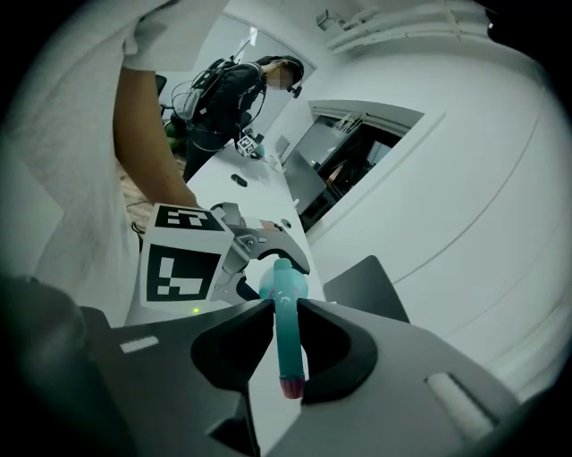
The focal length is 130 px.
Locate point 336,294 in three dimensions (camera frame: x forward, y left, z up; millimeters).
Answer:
(425, -173, -220)

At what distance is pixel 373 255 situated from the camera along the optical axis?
0.363m

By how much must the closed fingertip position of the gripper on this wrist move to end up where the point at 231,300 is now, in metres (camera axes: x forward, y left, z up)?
(0.044, 0.062, -0.034)

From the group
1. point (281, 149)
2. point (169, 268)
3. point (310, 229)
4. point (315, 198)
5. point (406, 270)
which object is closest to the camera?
point (169, 268)

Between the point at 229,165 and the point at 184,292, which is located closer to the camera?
the point at 184,292

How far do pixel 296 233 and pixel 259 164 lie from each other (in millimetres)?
694

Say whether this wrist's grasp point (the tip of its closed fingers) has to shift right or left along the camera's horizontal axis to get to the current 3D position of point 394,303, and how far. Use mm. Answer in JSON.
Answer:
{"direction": "right", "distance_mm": 287}

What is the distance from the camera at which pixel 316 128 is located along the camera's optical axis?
1.902 metres

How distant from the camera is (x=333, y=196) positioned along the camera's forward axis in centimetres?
120.4

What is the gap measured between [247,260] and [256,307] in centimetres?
4.0

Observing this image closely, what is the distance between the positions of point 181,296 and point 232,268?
48 millimetres

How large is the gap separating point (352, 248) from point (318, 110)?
2.214 m

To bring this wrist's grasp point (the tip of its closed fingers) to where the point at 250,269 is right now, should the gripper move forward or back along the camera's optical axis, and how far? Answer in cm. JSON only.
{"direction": "forward", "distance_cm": 27.0}

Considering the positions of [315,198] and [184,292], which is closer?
[184,292]

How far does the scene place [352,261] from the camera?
651 millimetres

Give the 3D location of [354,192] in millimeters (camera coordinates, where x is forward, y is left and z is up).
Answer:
(719, -394, 224)

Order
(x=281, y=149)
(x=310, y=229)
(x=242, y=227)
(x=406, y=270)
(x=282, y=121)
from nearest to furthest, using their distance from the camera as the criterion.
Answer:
(x=242, y=227) < (x=406, y=270) < (x=310, y=229) < (x=281, y=149) < (x=282, y=121)

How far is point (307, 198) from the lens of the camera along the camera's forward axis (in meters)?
0.747

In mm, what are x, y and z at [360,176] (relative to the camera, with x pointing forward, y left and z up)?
(1374, -853, 629)

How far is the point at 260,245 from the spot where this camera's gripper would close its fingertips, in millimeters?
56

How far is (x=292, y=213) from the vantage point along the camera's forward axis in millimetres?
774

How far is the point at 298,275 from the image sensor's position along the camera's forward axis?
170 millimetres

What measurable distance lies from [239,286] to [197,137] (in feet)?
3.019

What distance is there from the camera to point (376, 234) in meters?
0.584

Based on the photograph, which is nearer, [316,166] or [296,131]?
[316,166]

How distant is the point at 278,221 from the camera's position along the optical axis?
631 mm

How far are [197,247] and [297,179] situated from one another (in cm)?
94.9
